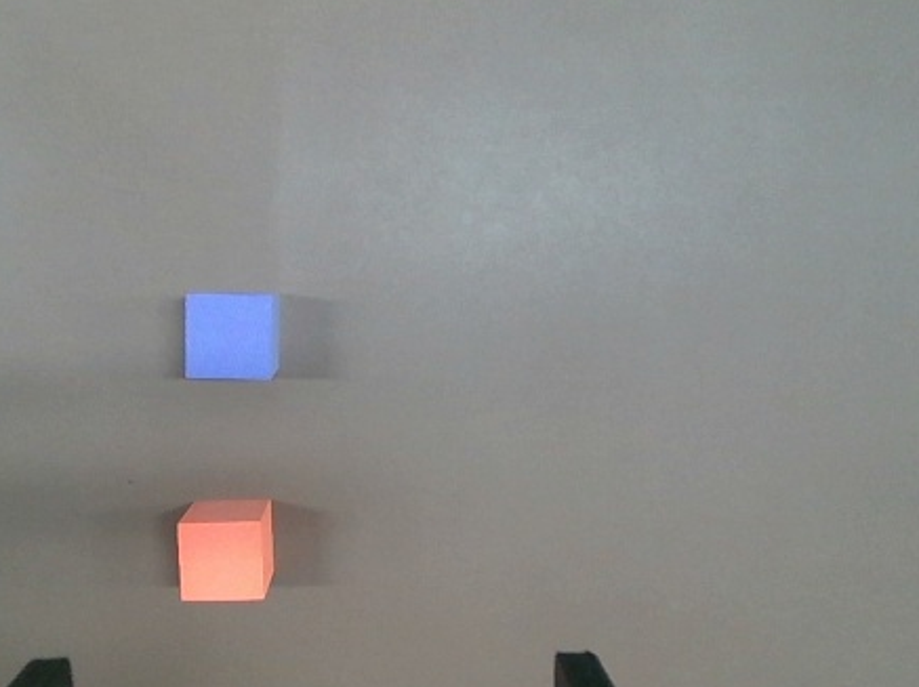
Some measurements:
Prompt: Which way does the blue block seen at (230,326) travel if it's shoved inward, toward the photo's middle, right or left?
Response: right

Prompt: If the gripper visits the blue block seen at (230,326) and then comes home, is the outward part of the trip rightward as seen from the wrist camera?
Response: no

